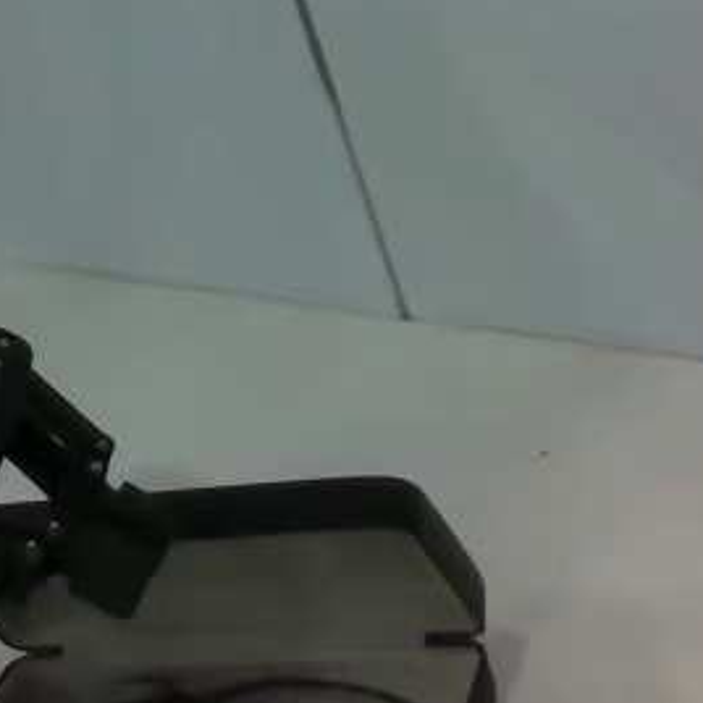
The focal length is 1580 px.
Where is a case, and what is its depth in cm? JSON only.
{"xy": [326, 578], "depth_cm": 43.9}
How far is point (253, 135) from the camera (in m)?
0.714
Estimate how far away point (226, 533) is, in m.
0.435
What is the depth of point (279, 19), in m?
0.662
